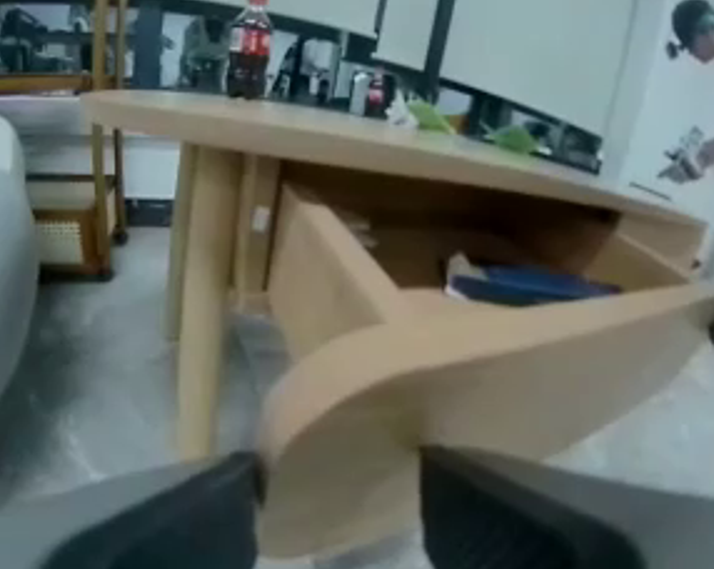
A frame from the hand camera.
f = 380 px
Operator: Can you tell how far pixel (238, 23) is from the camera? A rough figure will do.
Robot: 43 cm
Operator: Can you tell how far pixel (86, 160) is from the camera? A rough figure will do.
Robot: 89 cm
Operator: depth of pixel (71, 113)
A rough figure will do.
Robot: 83 cm
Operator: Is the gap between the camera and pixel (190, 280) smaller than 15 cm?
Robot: No
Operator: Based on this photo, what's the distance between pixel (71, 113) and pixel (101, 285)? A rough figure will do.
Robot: 54 cm
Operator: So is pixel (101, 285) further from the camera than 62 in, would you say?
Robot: No
